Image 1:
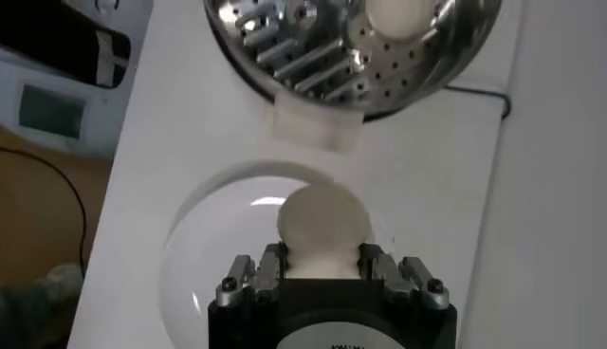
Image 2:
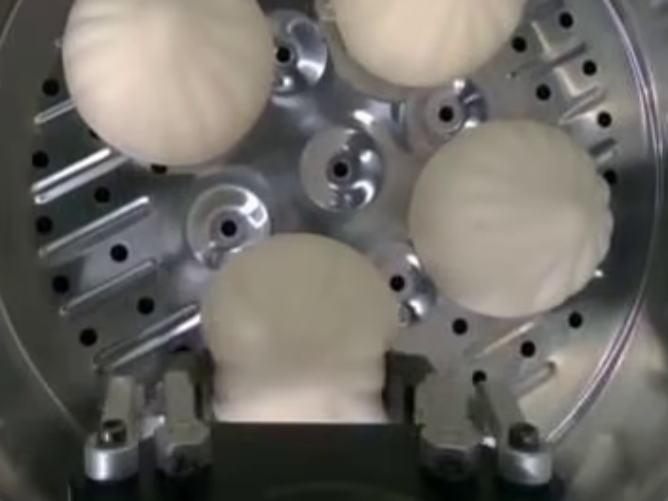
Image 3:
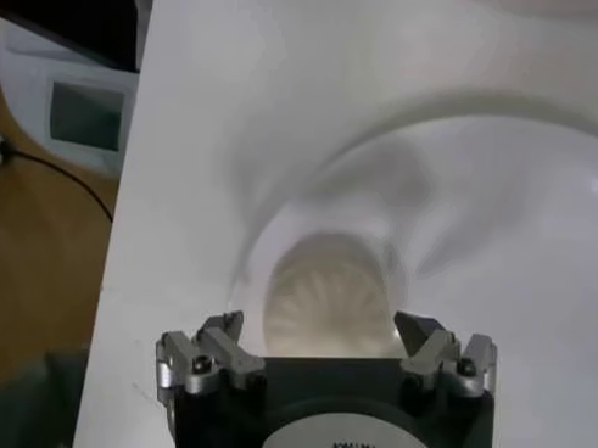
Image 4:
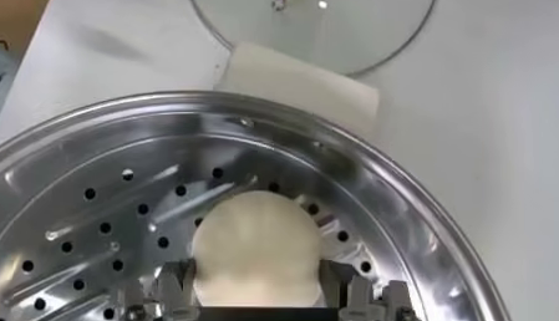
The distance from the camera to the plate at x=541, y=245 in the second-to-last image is 0.25 m.
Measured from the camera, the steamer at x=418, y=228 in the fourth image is 0.21 m away.
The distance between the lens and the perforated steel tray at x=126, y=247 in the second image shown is 0.23 m.
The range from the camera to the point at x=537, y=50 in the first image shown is 0.52 m.
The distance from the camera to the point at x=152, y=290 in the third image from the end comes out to 0.23 m.
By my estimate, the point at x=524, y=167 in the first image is 0.53 m from the camera.
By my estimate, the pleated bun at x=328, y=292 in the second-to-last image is 0.22 m from the camera.
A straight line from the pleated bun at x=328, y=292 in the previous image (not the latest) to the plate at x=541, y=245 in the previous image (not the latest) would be 0.14 m long.
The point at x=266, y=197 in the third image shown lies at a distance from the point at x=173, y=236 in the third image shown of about 0.07 m.
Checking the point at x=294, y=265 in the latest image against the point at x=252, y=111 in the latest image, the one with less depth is the point at x=252, y=111 in the latest image.
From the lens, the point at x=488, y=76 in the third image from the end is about 0.26 m away.
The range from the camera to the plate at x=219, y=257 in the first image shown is 0.46 m.
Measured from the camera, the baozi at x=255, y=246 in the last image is 0.23 m away.
